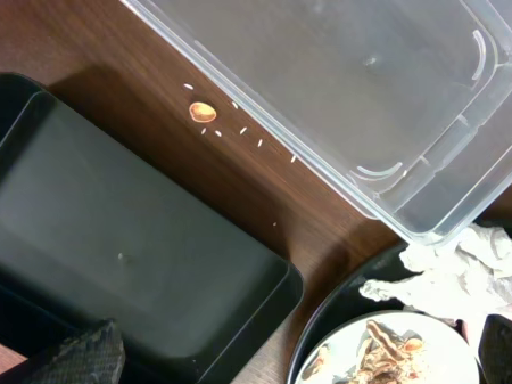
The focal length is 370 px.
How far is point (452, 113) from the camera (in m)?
0.316
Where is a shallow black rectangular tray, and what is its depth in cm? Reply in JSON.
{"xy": [6, 277], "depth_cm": 31.3}
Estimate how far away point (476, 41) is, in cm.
30.4
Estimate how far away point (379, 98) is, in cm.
30.7
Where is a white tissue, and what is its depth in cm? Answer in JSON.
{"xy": [489, 274], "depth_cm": 31.7}
